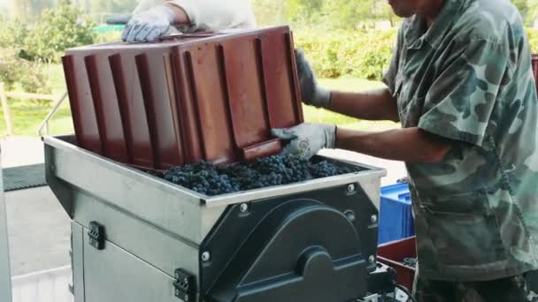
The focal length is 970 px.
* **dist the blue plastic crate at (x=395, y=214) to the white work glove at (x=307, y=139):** 168 cm
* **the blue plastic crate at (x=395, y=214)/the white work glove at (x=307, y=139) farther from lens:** the blue plastic crate
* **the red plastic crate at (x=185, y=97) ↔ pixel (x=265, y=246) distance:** 40 cm
